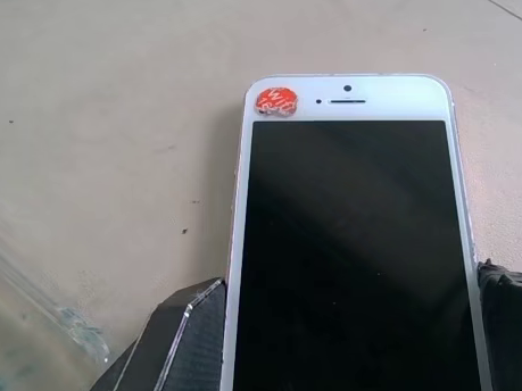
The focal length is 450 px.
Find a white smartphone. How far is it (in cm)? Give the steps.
Pixel: (351, 309)
Edge pixels: (226, 299), (479, 299)
Apparent size = 479 - 226 = 253 px
True size ~ 5.4 cm
Distance = focal length * true size / apparent size = 450 * 5.4 / 253 = 9.6 cm
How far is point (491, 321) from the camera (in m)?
0.09
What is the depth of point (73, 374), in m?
0.10
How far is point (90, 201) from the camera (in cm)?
11.5
